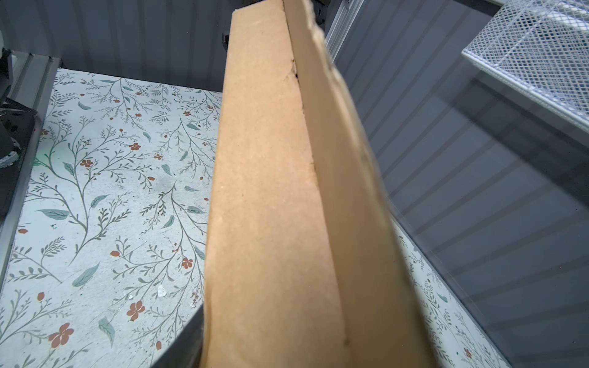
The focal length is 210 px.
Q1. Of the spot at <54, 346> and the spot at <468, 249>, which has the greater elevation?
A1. the spot at <468, 249>

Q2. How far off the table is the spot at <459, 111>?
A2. 26.9 centimetres

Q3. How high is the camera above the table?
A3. 32.9 centimetres

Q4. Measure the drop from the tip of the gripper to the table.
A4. 23.4 centimetres

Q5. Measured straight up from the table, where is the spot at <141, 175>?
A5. 0.0 centimetres

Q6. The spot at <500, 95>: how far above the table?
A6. 32.8 centimetres

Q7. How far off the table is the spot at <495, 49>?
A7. 37.2 centimetres

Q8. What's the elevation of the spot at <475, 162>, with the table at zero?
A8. 21.5 centimetres

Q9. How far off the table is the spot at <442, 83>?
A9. 29.4 centimetres

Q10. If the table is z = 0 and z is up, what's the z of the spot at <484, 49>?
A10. 36.6 centimetres

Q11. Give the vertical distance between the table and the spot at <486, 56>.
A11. 36.0 centimetres

